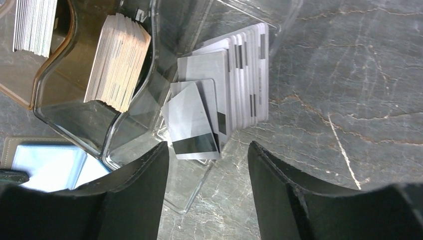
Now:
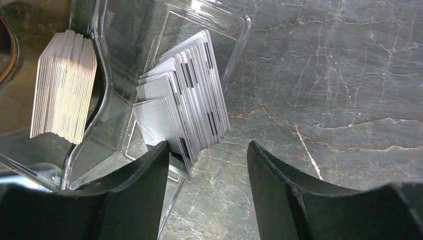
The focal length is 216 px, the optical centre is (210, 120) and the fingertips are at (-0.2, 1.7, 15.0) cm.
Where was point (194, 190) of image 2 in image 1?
[220, 174]
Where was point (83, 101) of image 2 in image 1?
[134, 71]
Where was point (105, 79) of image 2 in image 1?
[152, 54]
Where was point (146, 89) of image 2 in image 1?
[192, 65]
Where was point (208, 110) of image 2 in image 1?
[252, 92]
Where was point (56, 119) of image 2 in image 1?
[106, 87]
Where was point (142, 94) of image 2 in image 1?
[183, 74]
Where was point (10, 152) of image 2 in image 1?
[59, 121]
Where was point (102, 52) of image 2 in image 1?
[155, 28]
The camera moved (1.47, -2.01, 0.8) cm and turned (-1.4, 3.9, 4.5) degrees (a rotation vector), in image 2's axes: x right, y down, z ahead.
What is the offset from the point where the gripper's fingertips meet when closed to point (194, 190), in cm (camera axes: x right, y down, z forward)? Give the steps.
Match in image 1: (220, 174)
Lens distortion: small
Corrected for the turn = (220, 174) rotated by (1.4, -3.9, -4.5) degrees = (209, 168)
Shift in y = 168 - 190 = -22 px
Pixels from centre = 168 - 120 = 48 px
Depth = (focal length × move down - pixels from centre × move ahead) / shift = (216 × (-2.01) - 48 × 0.8) / (-22) = (-434.16 - 38.4) / (-22) = -472.56 / (-22) = 21.5 cm
Right of the camera = (x - centre x) × depth / focal length = (194 - 210) × 21.5 / 216 = -1.6 cm
Down from the camera = (y - centre y) × depth / focal length = (190 - 120) × 21.5 / 216 = 7.0 cm
Offset = (right, down, depth) - fingertips = (-1.6, 7.0, 21.5) - (-0.2, 1.7, 15.0) = (-1.4, 5.3, 6.5) cm
Between the fingers? no
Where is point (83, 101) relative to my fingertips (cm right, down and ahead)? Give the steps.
Match in image 1: (134, 71)
Lens distortion: small
Corrected for the turn = (134, 71) rotated by (1.4, -3.9, -4.5) degrees = (113, 71)
Shift in x = 113 - 83 = 30 px
Pixels from centre = 113 - 210 = -97 px
Depth = (focal length × move right - pixels from centre × move ahead) / shift = (216 × 1.47 - (-97) × 0.8) / 30 = (317.52 - (-77.6)) / 30 = 395.12 / 30 = 13.2 cm
Right of the camera = (x - centre x) × depth / focal length = (83 - 210) × 13.2 / 216 = -7.8 cm
Down from the camera = (y - centre y) × depth / focal length = (101 - 120) × 13.2 / 216 = -1.2 cm
Offset = (right, down, depth) - fingertips = (-7.8, -1.2, 13.2) - (-0.2, 1.7, 15.0) = (-7.6, -2.9, -1.8) cm
Between the fingers? no
